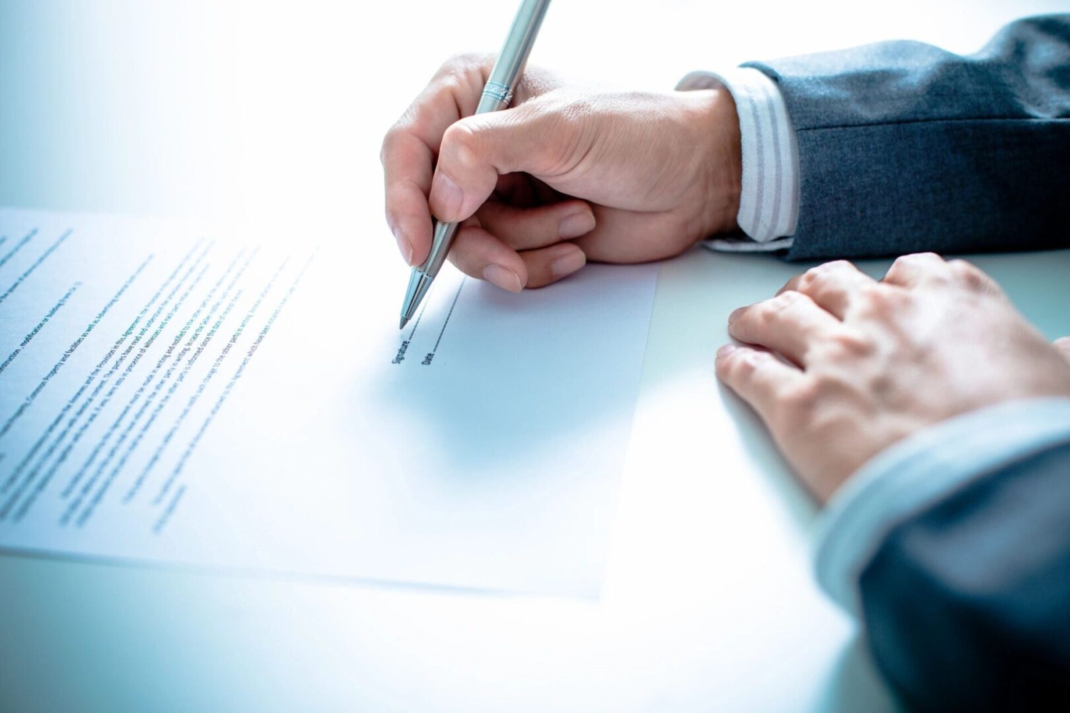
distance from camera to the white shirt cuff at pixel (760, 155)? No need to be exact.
It's 51 cm away.
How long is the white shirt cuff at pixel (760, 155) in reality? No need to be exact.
I'd say 7 cm.
